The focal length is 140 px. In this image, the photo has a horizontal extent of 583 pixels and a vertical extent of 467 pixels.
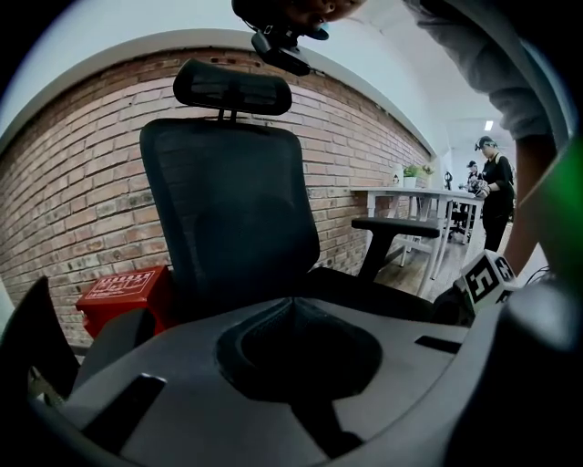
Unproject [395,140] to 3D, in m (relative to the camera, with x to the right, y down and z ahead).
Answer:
(1.167, -0.984, 1.126)

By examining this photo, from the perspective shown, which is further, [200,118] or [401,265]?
[401,265]

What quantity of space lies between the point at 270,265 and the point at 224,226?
0.181m

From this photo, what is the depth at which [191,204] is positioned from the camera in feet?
1.028

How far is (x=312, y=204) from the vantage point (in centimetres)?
74.7

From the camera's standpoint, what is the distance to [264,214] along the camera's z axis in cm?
42.8

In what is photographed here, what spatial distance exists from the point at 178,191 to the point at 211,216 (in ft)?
0.370

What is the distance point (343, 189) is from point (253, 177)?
0.641 meters

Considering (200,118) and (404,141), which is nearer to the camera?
(200,118)

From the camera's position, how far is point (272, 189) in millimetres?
454

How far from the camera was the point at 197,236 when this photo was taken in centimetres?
31.3

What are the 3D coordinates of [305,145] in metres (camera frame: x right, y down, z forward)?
(0.084, -0.449, 0.657)

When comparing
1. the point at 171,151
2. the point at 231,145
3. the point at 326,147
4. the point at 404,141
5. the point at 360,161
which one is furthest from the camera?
the point at 404,141

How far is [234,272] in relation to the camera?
0.351 meters

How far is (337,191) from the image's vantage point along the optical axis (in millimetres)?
820

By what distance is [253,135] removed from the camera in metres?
0.434

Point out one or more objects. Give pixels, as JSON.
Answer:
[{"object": "black mesh backrest", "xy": [228, 211]}, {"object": "brick wall", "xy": [65, 201]}, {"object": "red box", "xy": [123, 290]}]

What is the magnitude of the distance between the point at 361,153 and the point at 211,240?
109.3cm
